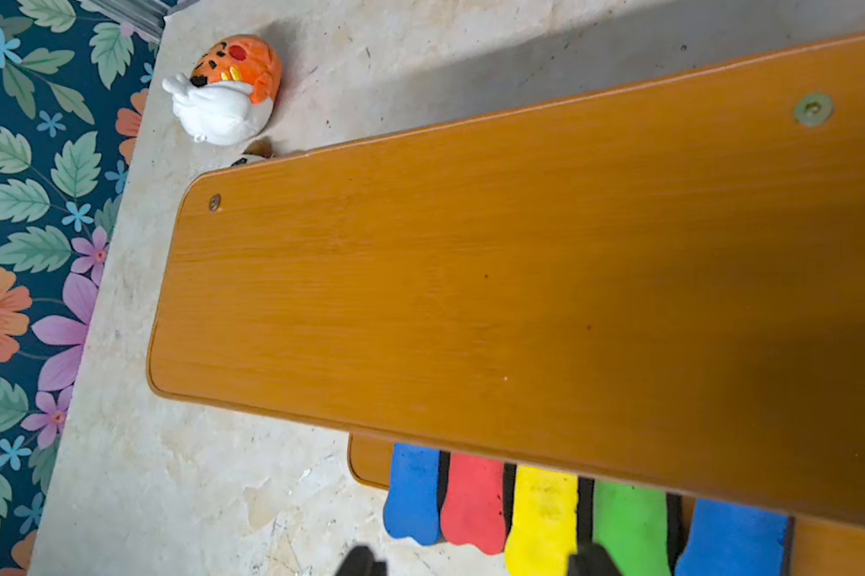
Does the plush toy surpass 12 cm in width?
=> No
Distance of the plush toy from the lens?
=> Estimated at 47.8 cm.
